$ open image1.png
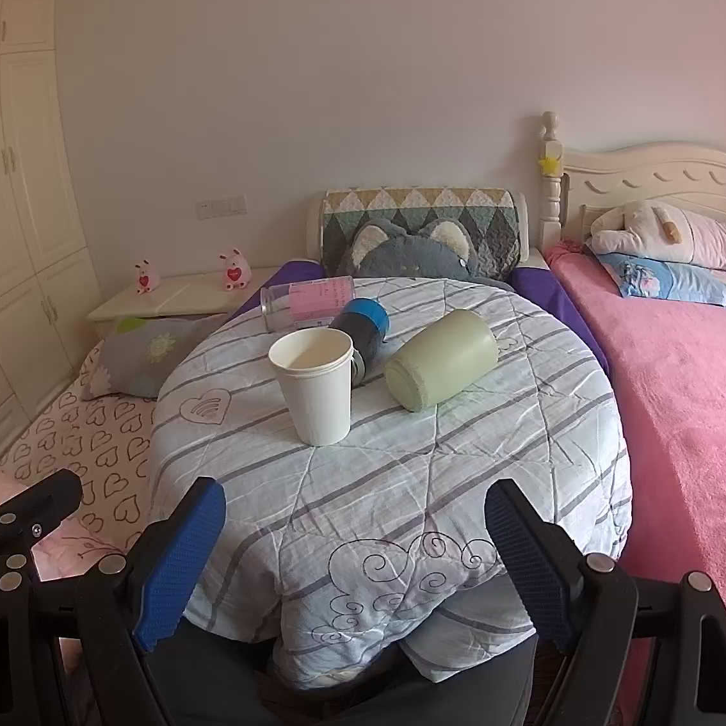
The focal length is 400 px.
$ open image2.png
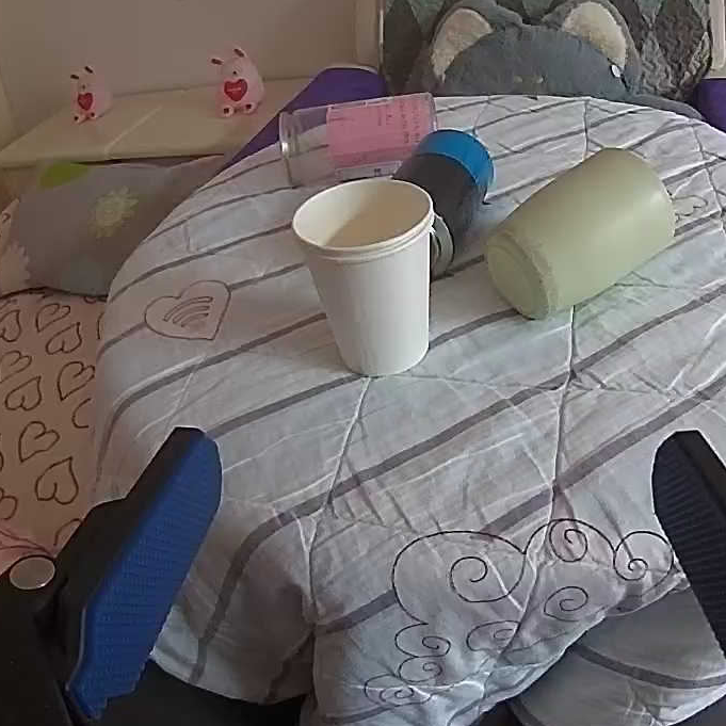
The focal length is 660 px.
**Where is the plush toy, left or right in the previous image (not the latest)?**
Left

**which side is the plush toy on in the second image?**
Left

